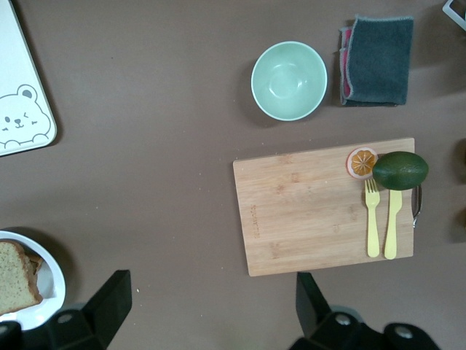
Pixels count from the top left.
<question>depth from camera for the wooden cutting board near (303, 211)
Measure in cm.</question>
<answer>roughly 53.4 centimetres</answer>
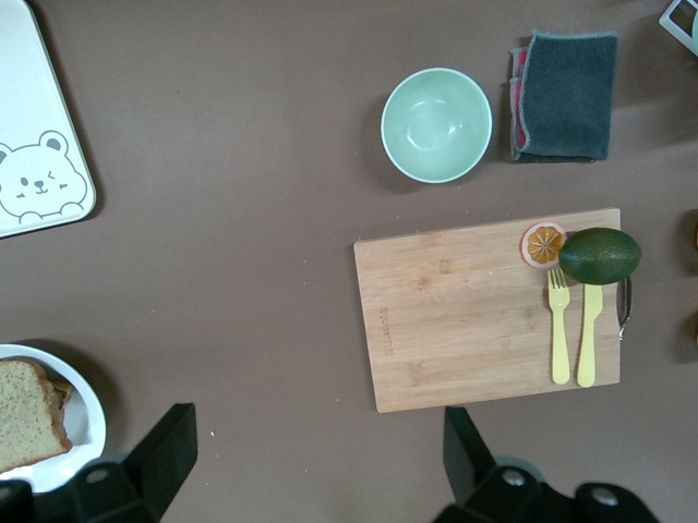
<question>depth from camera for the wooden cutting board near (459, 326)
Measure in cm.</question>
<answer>roughly 54.6 centimetres</answer>
